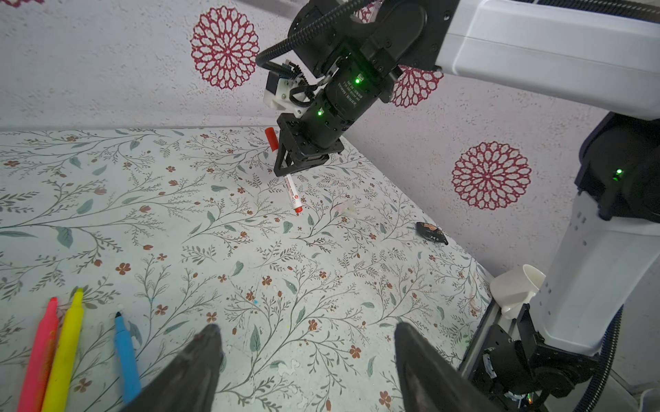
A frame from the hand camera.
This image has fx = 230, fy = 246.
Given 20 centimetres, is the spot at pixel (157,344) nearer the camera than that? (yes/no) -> No
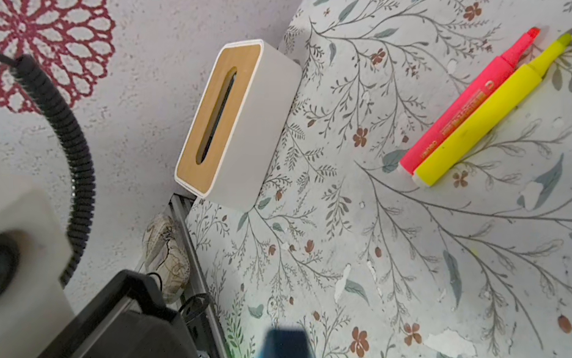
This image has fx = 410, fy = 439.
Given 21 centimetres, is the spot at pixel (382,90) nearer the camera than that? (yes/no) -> No
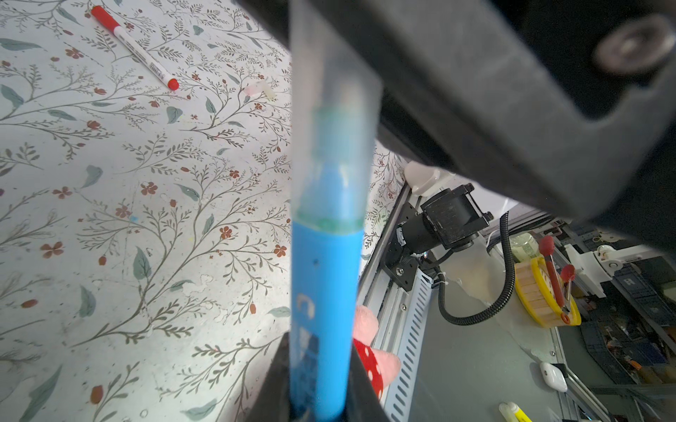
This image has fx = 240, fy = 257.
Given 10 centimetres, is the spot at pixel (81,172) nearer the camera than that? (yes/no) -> No
